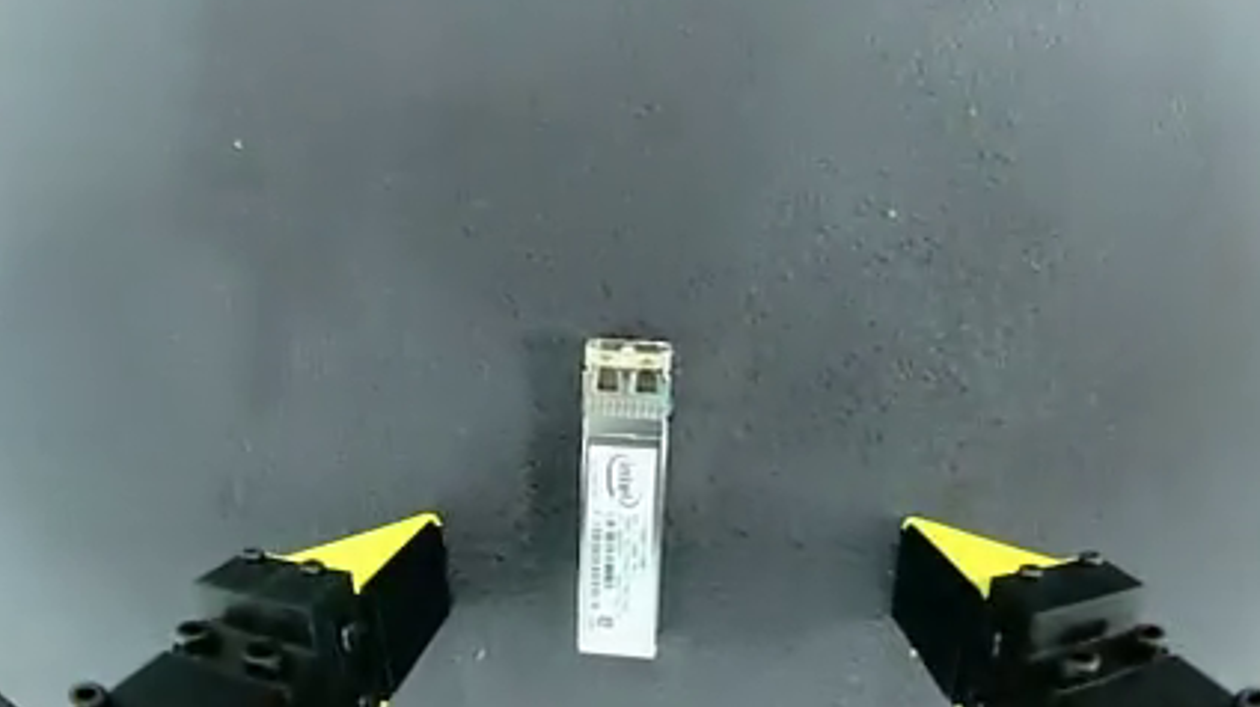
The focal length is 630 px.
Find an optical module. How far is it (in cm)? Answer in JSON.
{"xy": [619, 539], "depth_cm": 9.7}
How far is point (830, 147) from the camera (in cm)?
10.8
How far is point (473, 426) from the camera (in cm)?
10.4
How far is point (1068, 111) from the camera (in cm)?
10.7
